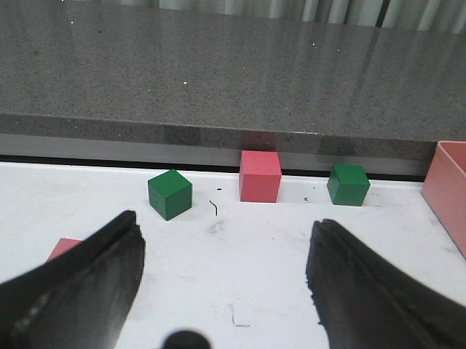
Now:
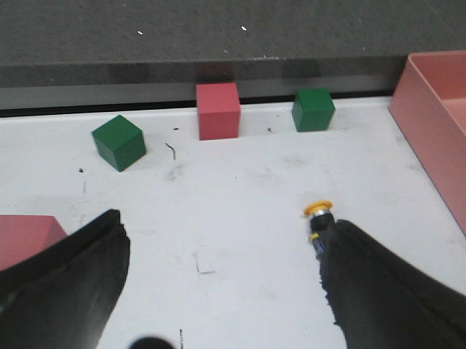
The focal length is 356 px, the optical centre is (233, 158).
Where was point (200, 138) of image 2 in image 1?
[241, 199]
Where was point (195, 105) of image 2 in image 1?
[238, 170]
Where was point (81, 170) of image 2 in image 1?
hidden
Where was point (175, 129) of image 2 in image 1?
[219, 189]
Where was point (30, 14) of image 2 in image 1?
[108, 83]
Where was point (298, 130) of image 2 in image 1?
[333, 202]
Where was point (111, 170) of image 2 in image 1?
[158, 218]
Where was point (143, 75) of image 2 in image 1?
[196, 139]
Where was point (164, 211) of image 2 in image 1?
[203, 261]
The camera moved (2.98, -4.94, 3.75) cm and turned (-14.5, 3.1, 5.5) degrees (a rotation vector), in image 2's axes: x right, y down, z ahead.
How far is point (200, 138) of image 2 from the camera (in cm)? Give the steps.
Match in image 1: (241, 199)
Lens distortion: small
Without the rotation = (241, 199) rotated by (14.5, -3.1, -5.5) degrees = (221, 108)
Parallax in y = 108 - 138 = -30 px
Pixels from centre = 108 - 158 = -50 px
Depth = (focal length × move down - pixels from centre × move ahead) / parallax = (356 × (-4.94) - (-50) × 3.75) / (-30) = (-1758.64 - (-187.5)) / (-30) = -1571.14 / (-30) = 52.4 cm
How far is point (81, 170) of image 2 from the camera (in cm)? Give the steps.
Match in image 1: hidden, so can't triangulate
Depth by eye ≈ 49.0 cm
